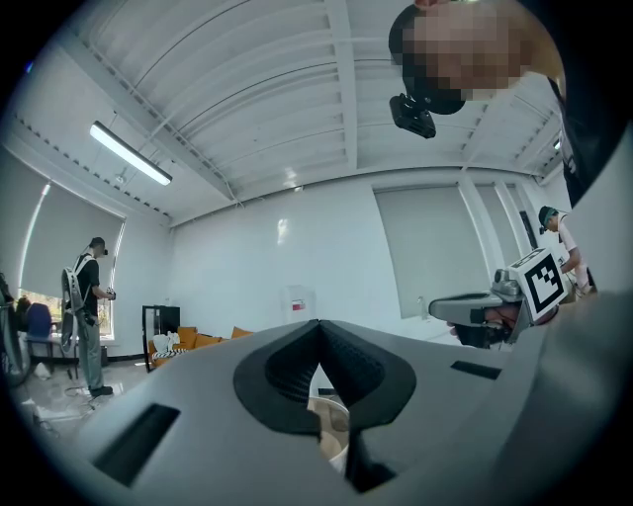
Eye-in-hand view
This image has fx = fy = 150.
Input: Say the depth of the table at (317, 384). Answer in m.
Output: About 1.36 meters
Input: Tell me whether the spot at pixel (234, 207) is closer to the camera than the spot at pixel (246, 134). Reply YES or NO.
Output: NO
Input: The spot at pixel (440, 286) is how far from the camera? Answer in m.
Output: About 1.54 meters
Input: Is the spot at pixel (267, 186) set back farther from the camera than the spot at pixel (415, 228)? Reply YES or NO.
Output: YES
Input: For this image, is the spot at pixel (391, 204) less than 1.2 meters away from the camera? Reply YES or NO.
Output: NO
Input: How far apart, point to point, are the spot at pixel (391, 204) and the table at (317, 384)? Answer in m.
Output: About 2.54 meters
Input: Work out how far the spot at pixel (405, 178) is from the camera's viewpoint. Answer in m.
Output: About 1.86 meters
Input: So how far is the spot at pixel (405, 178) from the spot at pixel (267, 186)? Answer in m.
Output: About 2.04 meters
